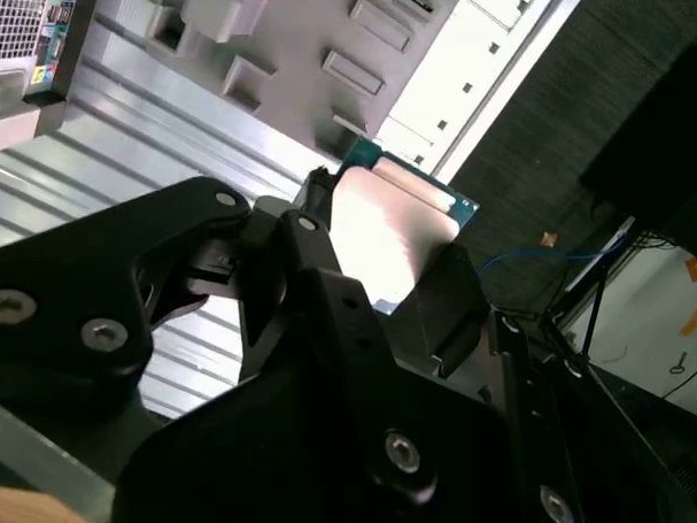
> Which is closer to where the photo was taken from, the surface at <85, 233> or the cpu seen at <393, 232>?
The surface at <85, 233>, by the look of it.
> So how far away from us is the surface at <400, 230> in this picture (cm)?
Looks like 15.4 centimetres.
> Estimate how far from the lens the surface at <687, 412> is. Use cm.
I'd estimate 160.6 centimetres.
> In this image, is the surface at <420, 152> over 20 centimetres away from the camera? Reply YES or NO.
YES.
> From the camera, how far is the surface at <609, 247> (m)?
Somewhere near 1.161 metres.
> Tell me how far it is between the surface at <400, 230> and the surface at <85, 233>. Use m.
Approximately 0.099 metres.
